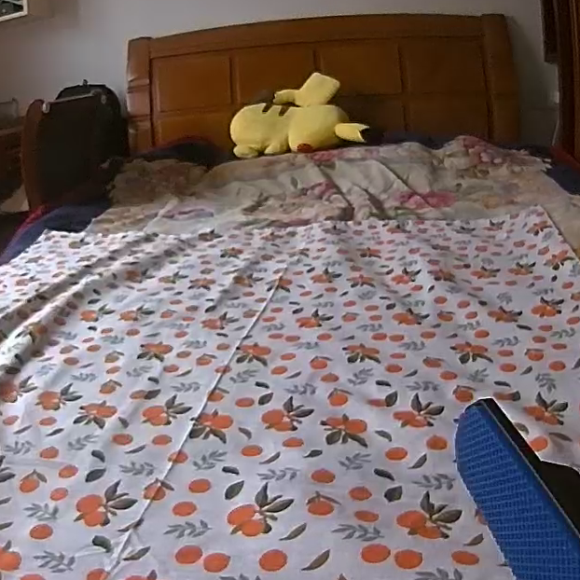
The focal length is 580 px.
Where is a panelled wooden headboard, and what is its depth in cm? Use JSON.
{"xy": [433, 74], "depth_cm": 195.6}
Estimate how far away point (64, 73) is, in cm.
233.2
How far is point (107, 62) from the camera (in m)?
2.283
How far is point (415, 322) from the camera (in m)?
0.764
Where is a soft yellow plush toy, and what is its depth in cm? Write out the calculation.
Location: (303, 119)
Edge pixels: (230, 126), (338, 107)
Size in pixels = sqrt((338 - 230)^2 + (126 - 107)^2) = 110 px
True size: about 37.8 cm
Distance = focal length * true size / size in pixels = 580 * 37.8 / 110 = 199.3 cm
